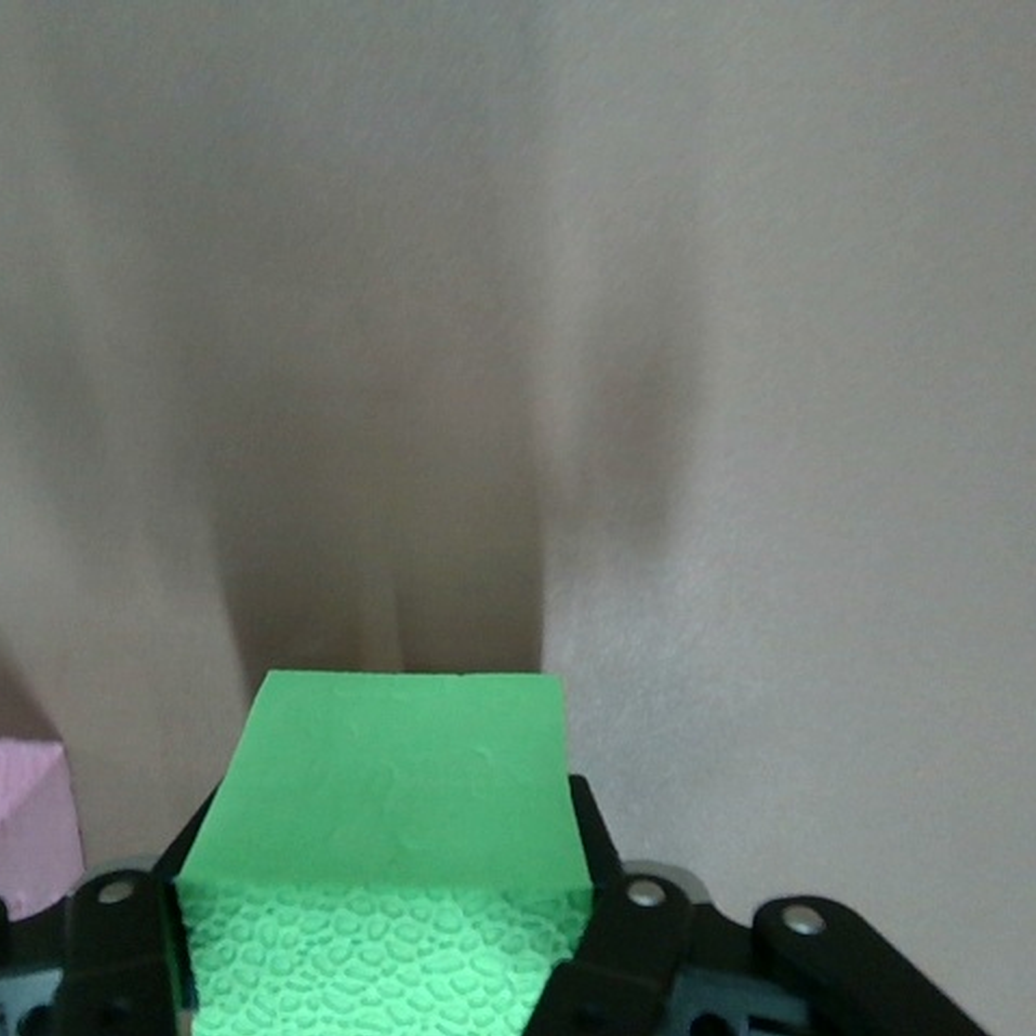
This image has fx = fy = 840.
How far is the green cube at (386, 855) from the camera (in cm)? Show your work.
Actual span ≈ 5.8 cm
Endpoints: (191, 855), (582, 855)
Span in the image = 582 - 191 = 391 px
Depth = focal length * actual span / span in the image = 840 * 5.8 / 391 = 12.5 cm
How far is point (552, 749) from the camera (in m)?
0.147
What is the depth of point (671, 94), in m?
0.147
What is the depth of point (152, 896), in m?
0.114
